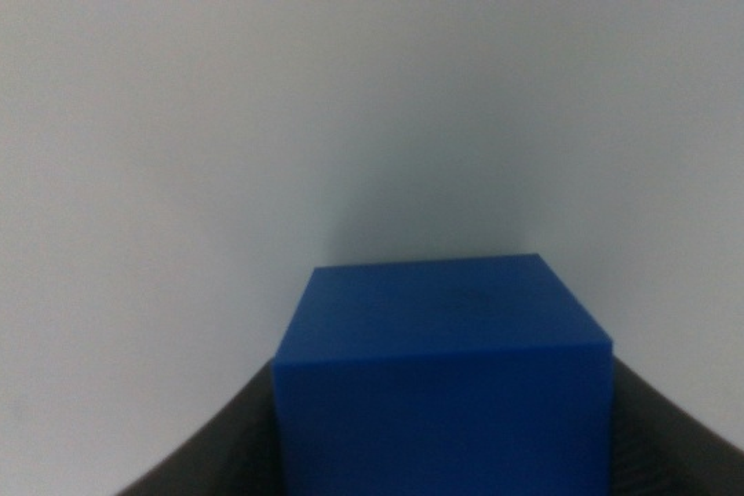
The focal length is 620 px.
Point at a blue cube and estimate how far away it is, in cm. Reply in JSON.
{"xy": [441, 364], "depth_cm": 9.5}
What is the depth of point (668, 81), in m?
0.144
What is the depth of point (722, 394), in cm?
16.8
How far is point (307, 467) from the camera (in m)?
0.095
